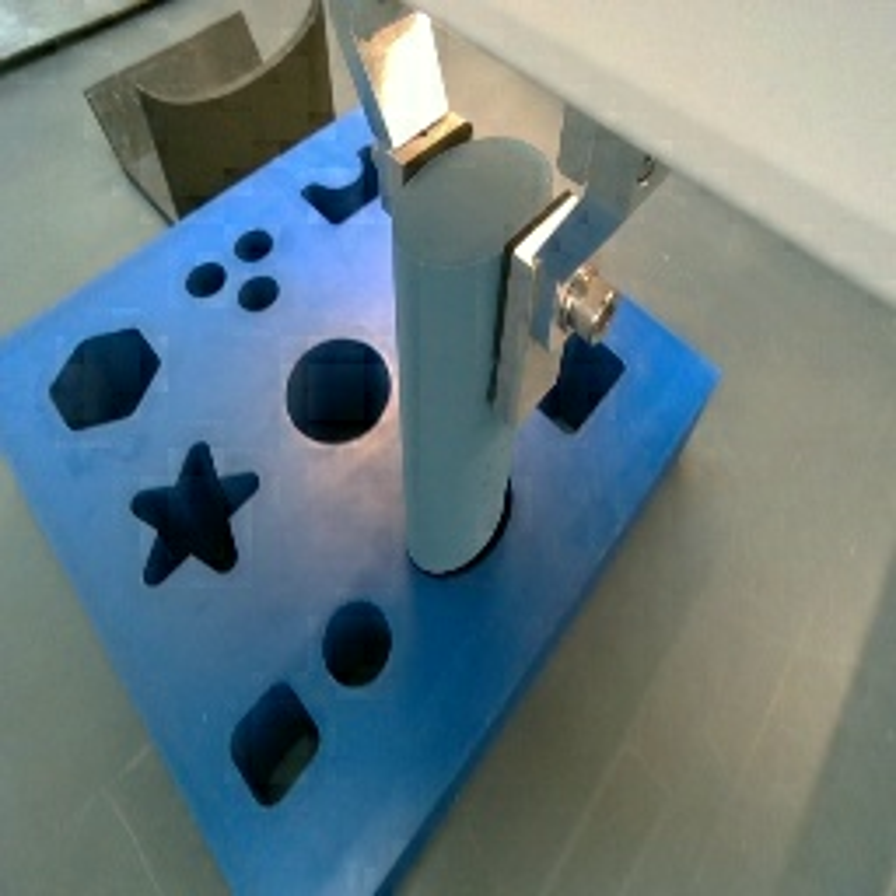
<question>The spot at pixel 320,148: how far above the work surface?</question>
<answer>It's 5.0cm up.</answer>
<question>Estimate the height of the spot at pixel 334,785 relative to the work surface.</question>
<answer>Its height is 5.0cm.</answer>
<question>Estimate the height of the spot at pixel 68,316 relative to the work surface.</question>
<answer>It's 4.9cm up.</answer>
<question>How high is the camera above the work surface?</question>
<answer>The camera is at 22.4cm.</answer>
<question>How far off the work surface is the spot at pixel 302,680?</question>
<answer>Its height is 5.0cm.</answer>
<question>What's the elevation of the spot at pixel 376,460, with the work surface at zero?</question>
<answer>It's 5.0cm up.</answer>
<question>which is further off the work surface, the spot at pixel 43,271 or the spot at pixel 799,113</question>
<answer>It's the spot at pixel 799,113.</answer>
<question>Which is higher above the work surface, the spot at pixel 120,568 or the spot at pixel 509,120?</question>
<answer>It's the spot at pixel 120,568.</answer>
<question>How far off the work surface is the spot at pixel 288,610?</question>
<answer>Its height is 5.0cm.</answer>
